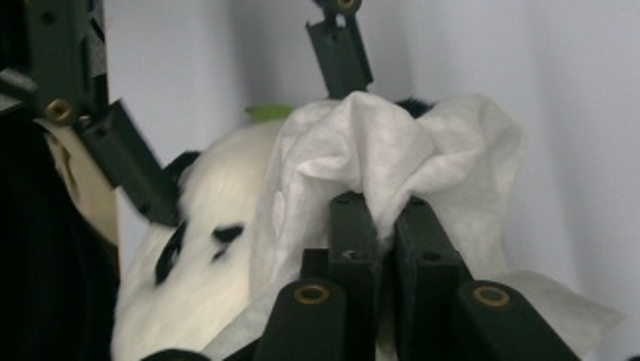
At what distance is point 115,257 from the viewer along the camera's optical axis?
346 mm

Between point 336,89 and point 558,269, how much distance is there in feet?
0.470

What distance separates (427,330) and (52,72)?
11.1 cm

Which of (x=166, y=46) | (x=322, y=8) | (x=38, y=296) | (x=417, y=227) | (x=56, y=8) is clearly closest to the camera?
(x=417, y=227)

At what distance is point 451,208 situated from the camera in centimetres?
10.0

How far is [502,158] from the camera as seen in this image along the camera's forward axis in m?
0.109

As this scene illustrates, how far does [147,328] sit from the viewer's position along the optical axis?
0.122 meters

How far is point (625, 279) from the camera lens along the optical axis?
0.637 feet

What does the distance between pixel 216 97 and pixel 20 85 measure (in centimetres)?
12.9

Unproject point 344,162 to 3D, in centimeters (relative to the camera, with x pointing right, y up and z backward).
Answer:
(0.5, 0.4, -9.3)

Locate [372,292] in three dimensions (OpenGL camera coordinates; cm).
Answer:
(0.9, -1.9, -7.2)

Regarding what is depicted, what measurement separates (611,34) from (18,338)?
396mm

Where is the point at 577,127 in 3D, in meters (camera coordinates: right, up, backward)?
(0.129, 0.027, -0.211)

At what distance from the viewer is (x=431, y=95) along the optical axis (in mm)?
225

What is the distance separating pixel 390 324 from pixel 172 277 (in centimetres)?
7.1

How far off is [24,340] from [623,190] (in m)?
0.366

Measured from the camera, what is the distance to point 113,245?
0.347m

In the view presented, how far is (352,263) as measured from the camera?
0.072m

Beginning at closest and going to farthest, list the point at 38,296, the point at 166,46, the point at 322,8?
1. the point at 322,8
2. the point at 166,46
3. the point at 38,296

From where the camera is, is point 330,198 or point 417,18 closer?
point 330,198

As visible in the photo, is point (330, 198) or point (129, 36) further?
point (129, 36)

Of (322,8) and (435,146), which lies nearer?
(435,146)

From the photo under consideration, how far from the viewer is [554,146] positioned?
211 mm
